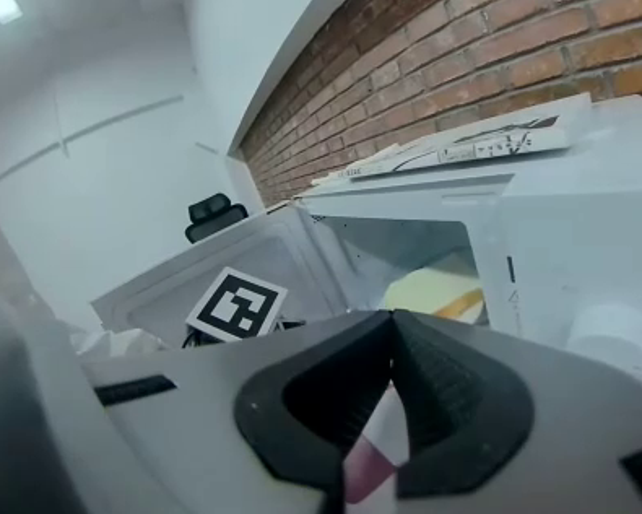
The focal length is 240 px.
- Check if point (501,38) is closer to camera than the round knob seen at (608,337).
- No.
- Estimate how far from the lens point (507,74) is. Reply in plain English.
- The depth is 263 mm.
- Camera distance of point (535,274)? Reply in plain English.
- Estimated at 84 mm.
